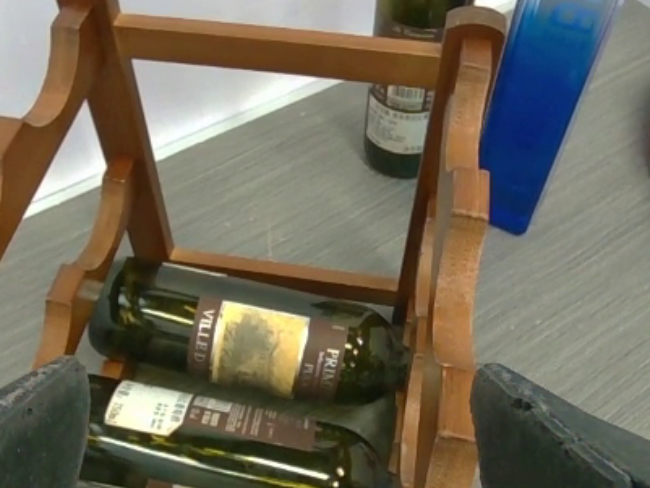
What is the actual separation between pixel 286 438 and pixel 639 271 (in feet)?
1.157

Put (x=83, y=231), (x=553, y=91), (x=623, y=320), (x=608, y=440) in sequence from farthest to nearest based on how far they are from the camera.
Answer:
(x=83, y=231) → (x=623, y=320) → (x=553, y=91) → (x=608, y=440)

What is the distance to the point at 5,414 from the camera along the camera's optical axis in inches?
4.13

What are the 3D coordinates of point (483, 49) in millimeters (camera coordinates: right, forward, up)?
(76, 348, 93)

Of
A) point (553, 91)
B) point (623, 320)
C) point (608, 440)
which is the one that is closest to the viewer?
point (608, 440)

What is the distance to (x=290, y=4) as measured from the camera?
0.680 m

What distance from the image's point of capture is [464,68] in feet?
1.120

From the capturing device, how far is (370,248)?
604 millimetres

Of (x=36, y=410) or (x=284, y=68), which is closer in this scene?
(x=36, y=410)

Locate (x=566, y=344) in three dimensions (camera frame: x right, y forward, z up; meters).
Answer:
(0.187, 0.548, -0.079)

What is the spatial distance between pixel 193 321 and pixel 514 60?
287 millimetres

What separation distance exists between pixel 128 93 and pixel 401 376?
255 millimetres

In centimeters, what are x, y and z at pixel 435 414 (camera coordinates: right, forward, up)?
(3.6, 23.0, -5.6)

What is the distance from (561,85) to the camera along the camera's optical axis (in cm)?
50.3

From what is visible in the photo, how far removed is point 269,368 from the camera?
0.454 meters

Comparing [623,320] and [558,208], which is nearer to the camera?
[623,320]

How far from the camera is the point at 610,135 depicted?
2.307ft

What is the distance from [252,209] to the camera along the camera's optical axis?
62.8cm

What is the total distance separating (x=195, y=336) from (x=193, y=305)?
0.068ft

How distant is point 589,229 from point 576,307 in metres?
0.088

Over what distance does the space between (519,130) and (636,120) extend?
0.242m

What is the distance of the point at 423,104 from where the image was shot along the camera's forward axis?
0.585 m
